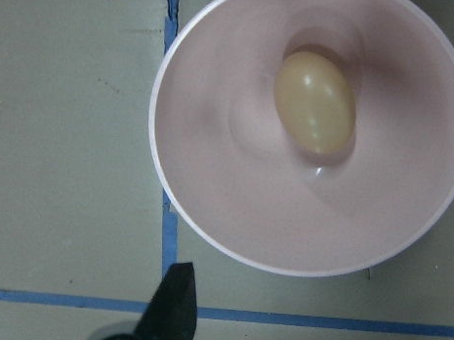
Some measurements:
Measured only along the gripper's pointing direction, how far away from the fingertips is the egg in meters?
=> 0.086m
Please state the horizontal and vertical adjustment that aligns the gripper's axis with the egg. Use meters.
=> 0.002m to the left and 0.055m up
